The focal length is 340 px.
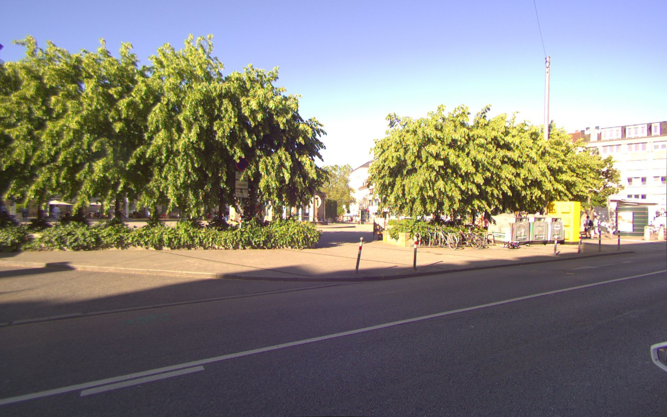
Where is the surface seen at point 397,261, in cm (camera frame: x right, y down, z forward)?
(199, 157, 1110)

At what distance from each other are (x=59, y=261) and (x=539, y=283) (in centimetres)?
1245

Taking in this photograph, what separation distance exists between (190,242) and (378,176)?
1000cm

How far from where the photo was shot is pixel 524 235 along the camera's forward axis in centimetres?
1804

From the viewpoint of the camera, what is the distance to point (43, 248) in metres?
12.2

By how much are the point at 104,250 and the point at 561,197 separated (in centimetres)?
2441

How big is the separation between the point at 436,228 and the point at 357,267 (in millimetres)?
8072

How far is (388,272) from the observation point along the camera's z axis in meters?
9.28

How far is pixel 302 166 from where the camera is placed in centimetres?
1501

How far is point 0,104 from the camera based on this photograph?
1084cm

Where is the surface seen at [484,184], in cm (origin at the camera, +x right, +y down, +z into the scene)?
(797, -136, 1839)

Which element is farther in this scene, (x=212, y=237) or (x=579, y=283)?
(x=212, y=237)

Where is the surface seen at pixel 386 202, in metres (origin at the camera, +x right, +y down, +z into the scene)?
(2.73, -0.43, 18.50)

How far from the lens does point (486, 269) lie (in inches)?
405

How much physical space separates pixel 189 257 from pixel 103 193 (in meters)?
4.74

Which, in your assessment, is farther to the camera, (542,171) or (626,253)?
(542,171)

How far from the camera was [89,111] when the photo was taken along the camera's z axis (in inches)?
466

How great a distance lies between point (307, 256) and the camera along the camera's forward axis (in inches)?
466

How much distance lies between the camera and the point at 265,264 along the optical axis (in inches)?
393

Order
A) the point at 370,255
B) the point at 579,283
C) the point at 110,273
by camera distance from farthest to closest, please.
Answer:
the point at 370,255
the point at 110,273
the point at 579,283

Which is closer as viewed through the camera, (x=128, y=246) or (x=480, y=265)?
(x=480, y=265)

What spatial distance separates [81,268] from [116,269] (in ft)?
3.35

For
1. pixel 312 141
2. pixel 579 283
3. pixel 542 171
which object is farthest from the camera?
pixel 542 171
